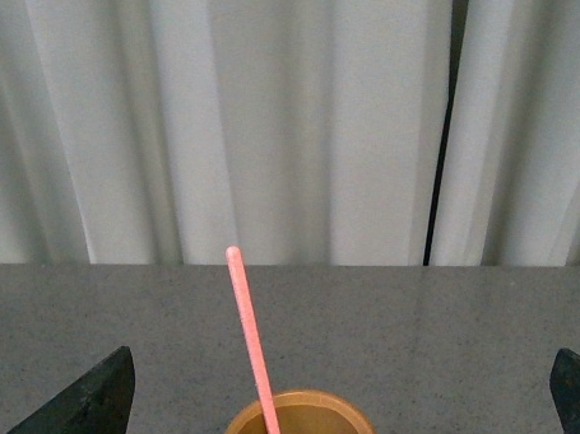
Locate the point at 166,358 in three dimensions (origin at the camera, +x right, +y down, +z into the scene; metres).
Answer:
(-0.123, 0.141, 0.498)

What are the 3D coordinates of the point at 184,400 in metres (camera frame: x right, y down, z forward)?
(-0.095, 0.165, 0.447)

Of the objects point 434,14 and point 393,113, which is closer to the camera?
point 434,14

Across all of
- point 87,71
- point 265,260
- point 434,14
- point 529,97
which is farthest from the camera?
point 265,260

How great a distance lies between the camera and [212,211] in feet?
2.031

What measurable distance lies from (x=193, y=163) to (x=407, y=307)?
294mm

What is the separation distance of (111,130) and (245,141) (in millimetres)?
153

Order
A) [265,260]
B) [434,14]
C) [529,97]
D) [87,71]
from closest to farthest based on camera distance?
[434,14], [87,71], [529,97], [265,260]

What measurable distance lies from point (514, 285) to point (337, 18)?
1.198 feet

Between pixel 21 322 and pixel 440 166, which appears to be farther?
pixel 440 166

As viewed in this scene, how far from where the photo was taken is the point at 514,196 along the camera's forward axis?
64.1 cm

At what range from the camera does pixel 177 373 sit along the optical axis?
47.7 cm

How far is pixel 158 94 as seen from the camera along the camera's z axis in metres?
0.588

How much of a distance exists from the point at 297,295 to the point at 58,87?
346 mm

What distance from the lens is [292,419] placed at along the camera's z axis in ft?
0.931

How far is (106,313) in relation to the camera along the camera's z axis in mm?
564

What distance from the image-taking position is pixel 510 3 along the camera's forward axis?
50.1cm

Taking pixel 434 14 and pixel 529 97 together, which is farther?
pixel 529 97

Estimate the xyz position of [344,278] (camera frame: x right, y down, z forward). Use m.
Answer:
(0.067, 0.075, 0.618)

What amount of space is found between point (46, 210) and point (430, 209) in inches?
20.13

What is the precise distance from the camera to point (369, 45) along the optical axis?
1.719 ft

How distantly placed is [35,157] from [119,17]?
0.227 metres

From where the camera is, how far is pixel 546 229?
0.628 m
